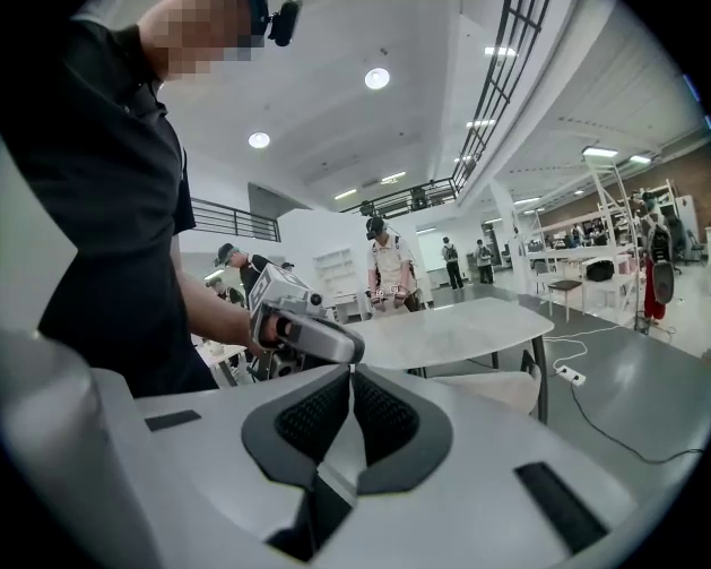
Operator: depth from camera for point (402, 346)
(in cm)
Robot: Around 66.7 cm
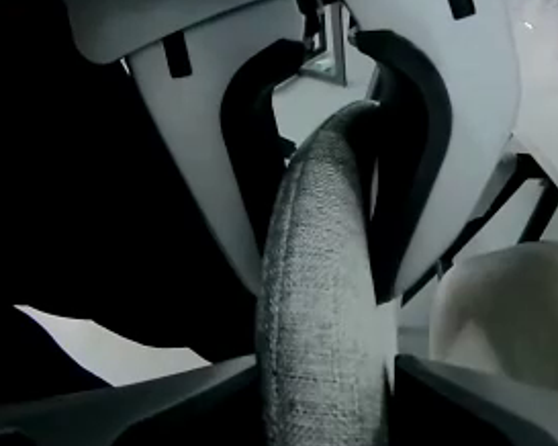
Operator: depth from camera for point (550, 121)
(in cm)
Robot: Around 19.5 cm
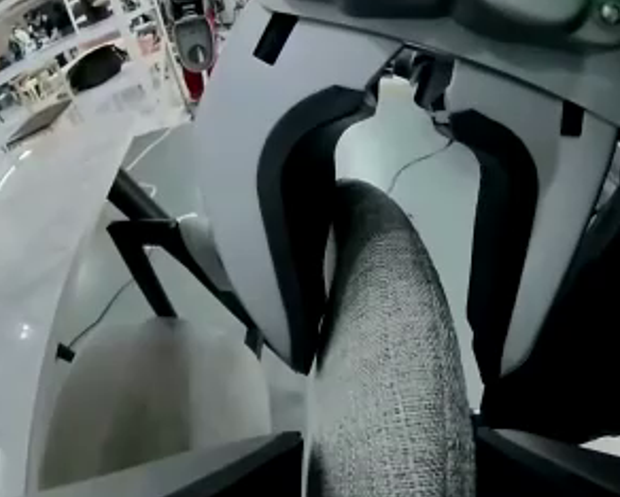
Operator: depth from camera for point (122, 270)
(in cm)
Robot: Around 126.1 cm
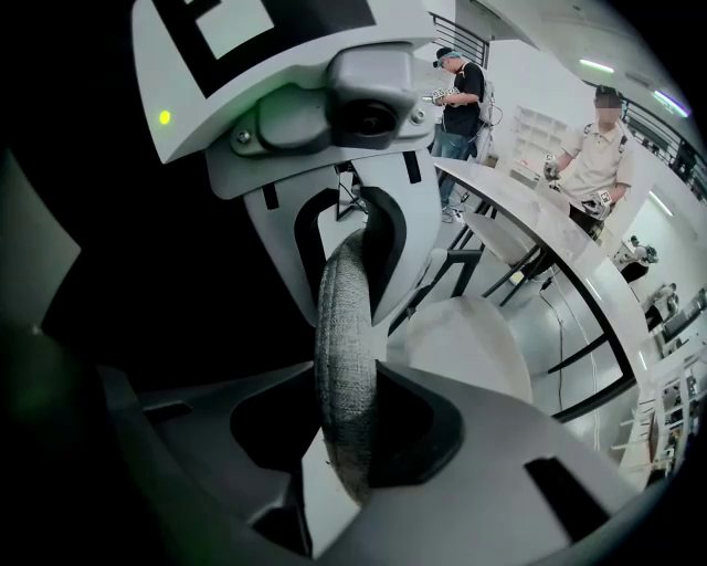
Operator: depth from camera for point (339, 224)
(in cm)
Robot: Around 152.9 cm
